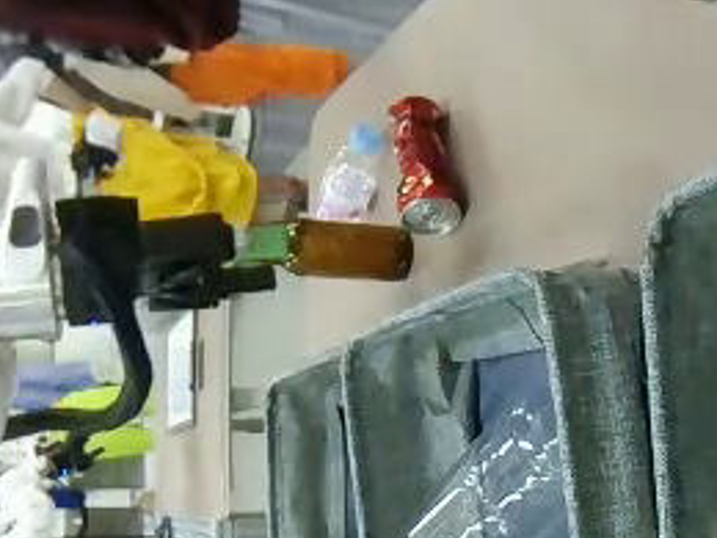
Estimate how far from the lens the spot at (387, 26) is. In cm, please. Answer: Estimated at 257.8 cm.
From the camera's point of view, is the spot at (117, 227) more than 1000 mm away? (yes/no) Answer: no
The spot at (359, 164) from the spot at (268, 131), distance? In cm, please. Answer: Around 349.3 cm, point to point.
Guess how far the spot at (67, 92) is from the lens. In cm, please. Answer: About 261.6 cm from the camera.
